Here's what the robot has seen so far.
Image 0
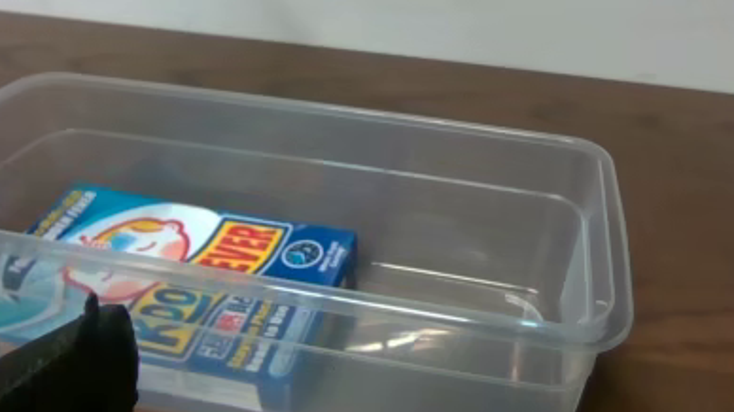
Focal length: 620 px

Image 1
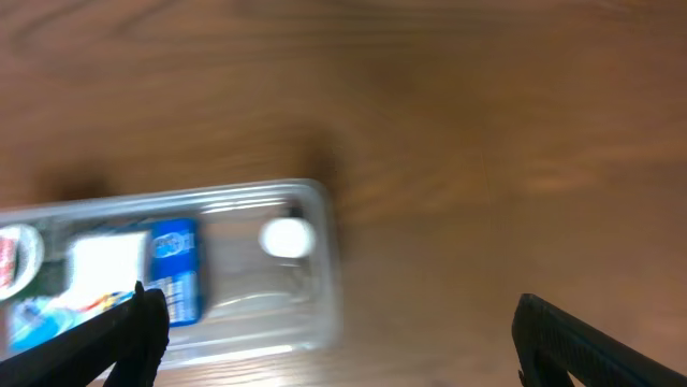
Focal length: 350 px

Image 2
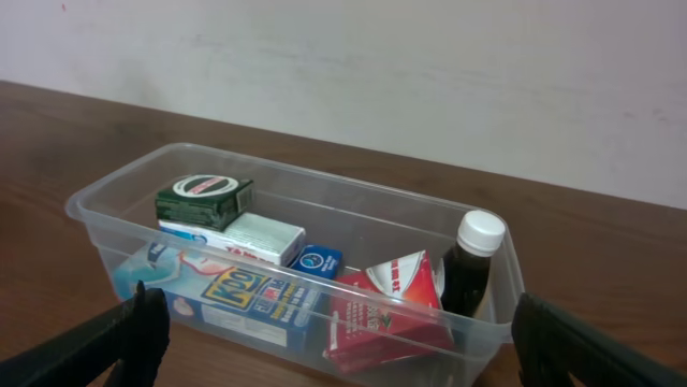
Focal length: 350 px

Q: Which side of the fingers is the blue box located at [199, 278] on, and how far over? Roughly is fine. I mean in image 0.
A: 3in left
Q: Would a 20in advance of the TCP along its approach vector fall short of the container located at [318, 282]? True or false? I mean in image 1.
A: False
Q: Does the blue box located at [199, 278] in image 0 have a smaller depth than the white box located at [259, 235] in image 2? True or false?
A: True
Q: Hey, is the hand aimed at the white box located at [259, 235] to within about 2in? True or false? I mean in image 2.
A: False
